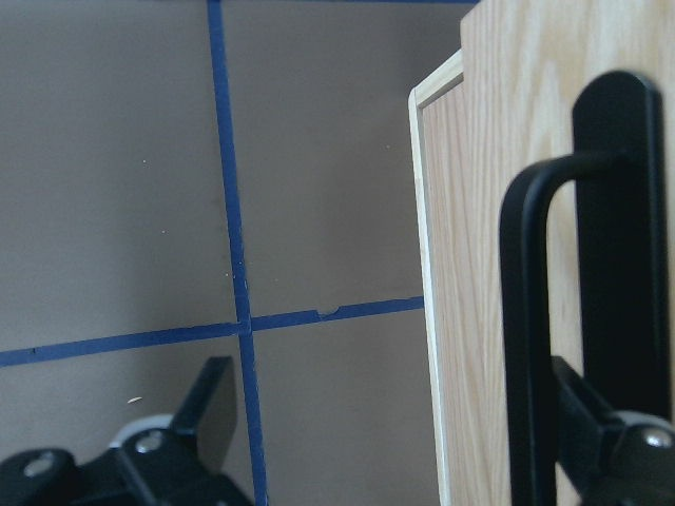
**Could you figure out which of the handle bar at (527, 317) and the panel at (475, 317) is farther away?**
The panel.

**Is the point at (112, 63) nearer to the camera than the point at (506, 161), or the other way round?**
The point at (506, 161).

**Would you say the point at (213, 383) or the point at (512, 167) is farther from the camera?**
The point at (512, 167).

**How far does the point at (612, 158) lie from the point of view of this shot?**
145 mm.

**What's the distance from my viewpoint to the point at (324, 186)?**
361 mm.

**camera to the point at (445, 167) distance pls**
326 mm.

